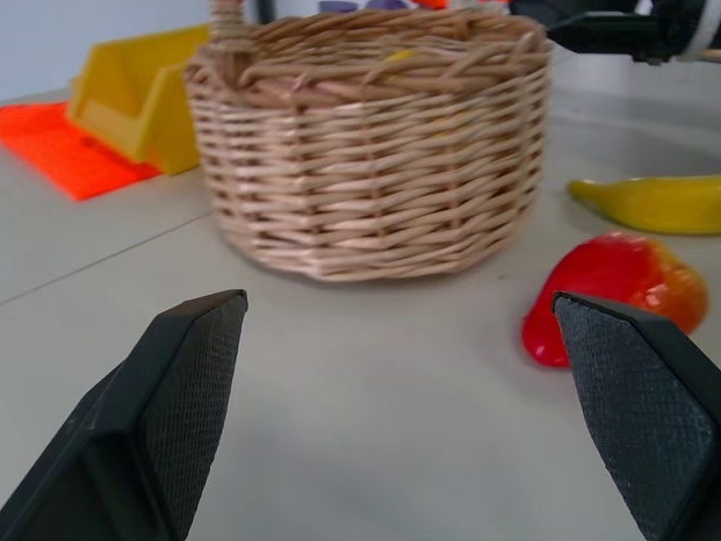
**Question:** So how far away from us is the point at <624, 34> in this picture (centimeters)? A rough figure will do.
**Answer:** 36 cm

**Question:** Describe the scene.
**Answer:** A woven wicker basket sits on a pale tabletop, with a shiny red and orange fruit-like object and a yellow banana to its right. To the left are a yellow plastic bin and a bright orange flat item. Two dark gripper fingers reach in from the lower corners.

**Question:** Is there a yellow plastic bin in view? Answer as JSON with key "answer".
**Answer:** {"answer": "yes"}

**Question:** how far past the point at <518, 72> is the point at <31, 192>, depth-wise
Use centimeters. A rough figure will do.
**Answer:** 15 cm

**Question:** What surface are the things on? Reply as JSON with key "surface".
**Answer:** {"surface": "pale tabletop"}

